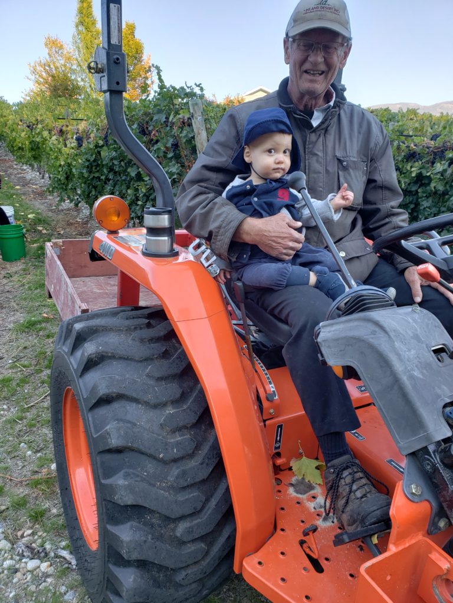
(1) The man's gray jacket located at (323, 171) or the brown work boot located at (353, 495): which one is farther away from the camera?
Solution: The man's gray jacket
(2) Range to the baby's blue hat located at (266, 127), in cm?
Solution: 181 cm
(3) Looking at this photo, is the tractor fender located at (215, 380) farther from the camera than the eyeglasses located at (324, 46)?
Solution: No
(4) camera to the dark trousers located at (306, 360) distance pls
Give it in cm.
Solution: 159 cm
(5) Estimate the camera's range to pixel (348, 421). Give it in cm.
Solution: 157 cm
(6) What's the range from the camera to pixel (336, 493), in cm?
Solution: 155 cm
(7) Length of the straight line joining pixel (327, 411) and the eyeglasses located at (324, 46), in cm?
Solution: 103 cm
